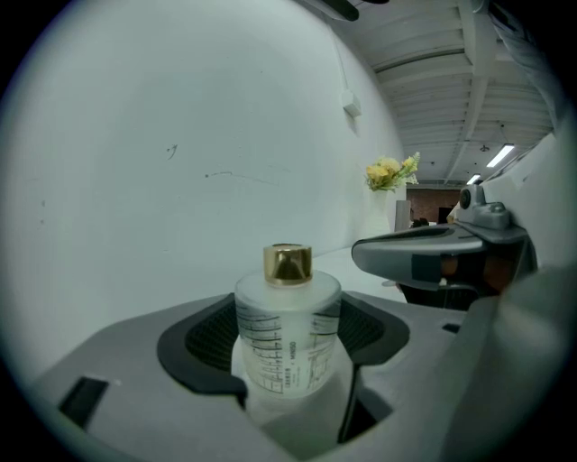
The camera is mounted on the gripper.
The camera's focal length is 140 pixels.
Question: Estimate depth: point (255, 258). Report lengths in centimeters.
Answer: 25.8

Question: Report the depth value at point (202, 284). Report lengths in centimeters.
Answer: 19.8

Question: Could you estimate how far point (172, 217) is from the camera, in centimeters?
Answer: 16.4

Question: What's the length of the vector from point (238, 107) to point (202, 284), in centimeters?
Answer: 32.4

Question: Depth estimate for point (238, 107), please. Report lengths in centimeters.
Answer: 19.4

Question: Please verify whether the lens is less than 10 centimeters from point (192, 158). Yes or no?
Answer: No.

